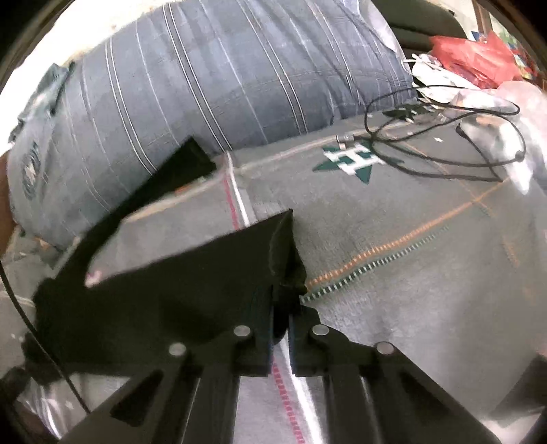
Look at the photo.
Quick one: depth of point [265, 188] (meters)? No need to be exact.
Estimated at 0.23 m.
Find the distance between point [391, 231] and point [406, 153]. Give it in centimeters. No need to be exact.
About 14 cm, straight-line.
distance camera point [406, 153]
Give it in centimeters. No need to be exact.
Point [406, 153] sits about 22 cm away.
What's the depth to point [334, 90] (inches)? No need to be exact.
The depth is 14 in.
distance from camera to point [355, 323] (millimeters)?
Around 116 mm.
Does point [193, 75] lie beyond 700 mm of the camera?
no
